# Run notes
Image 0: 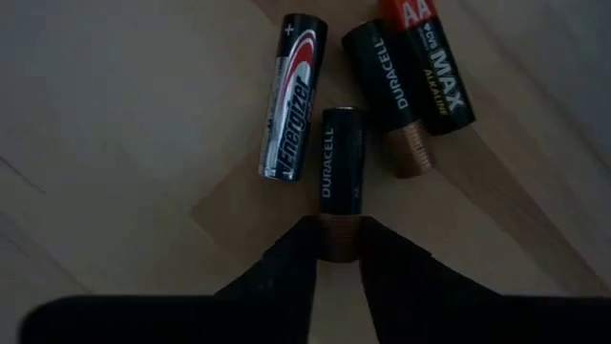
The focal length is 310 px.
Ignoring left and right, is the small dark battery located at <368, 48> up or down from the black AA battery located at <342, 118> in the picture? Up.
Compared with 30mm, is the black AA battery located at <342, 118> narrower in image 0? Yes.
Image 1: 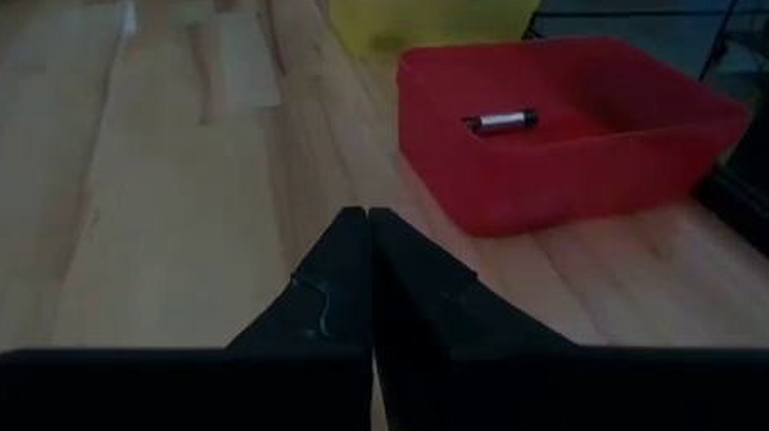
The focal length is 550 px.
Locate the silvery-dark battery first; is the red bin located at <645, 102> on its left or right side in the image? Right.
